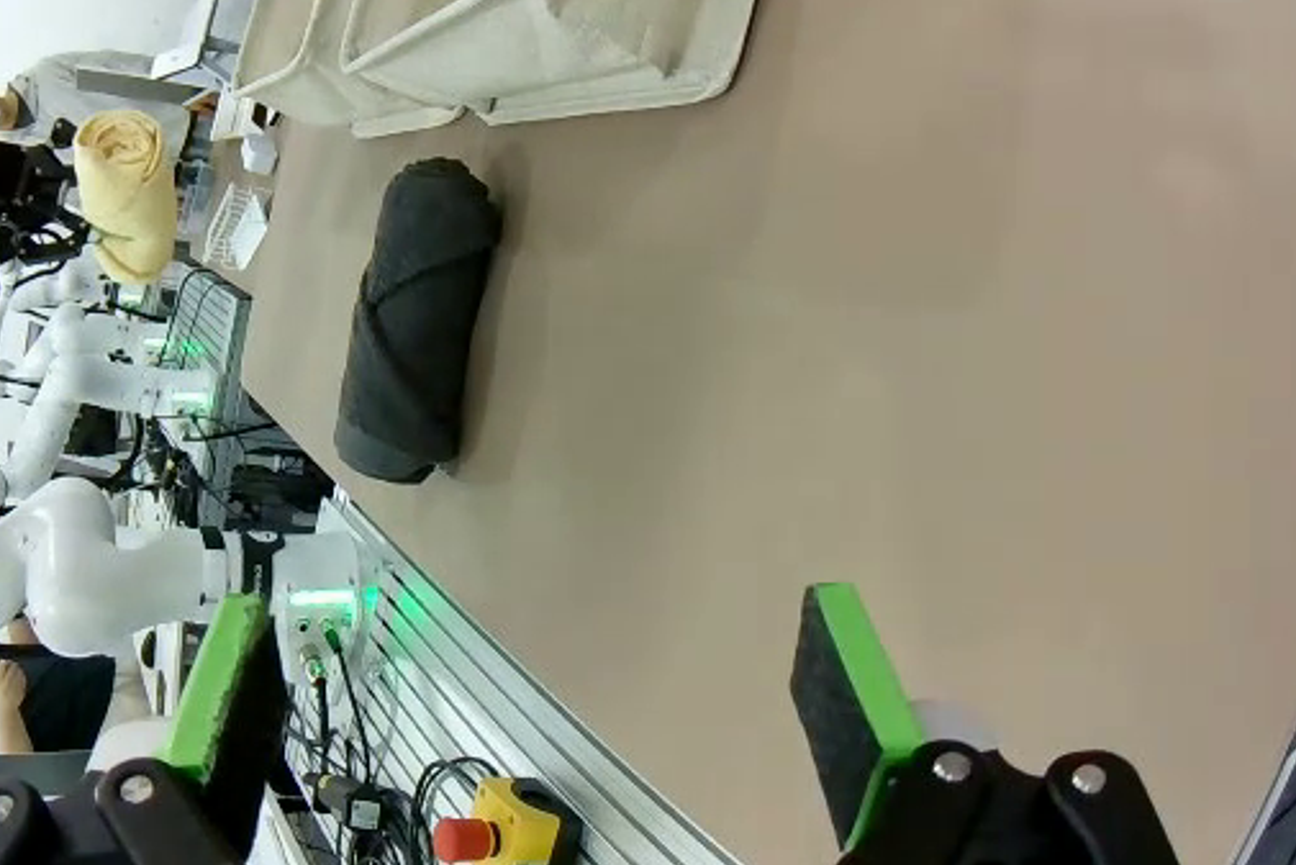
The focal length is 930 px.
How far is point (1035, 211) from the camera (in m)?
0.29
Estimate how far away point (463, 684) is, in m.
0.86
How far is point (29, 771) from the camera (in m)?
1.14
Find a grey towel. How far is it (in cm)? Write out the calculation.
Position in the image: (414, 322)
Edge pixels: (388, 480), (448, 159)
Apparent size = √((448 - 388)² + (480 - 159)²) = 327 px
Physical size ≈ 21.0 cm
Depth = focal length × physical size / apparent size = 930 × 21.0 / 327 = 59.7 cm
